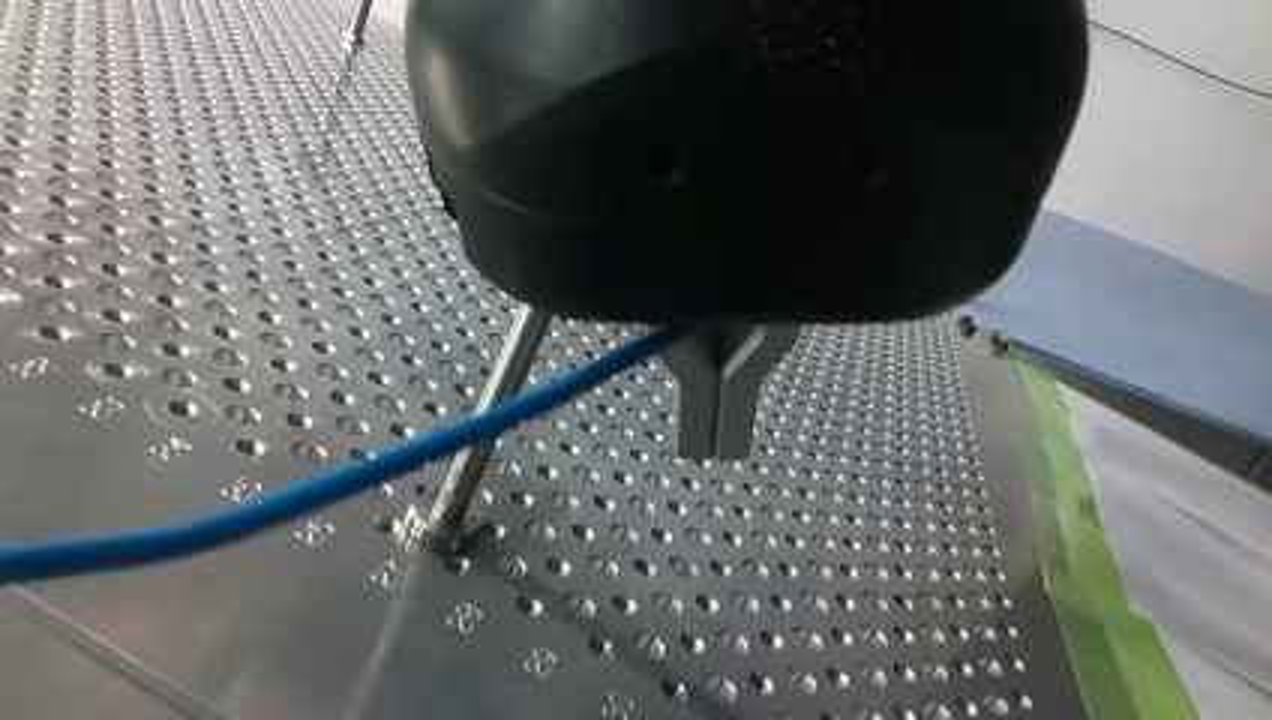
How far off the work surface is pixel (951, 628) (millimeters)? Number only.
0
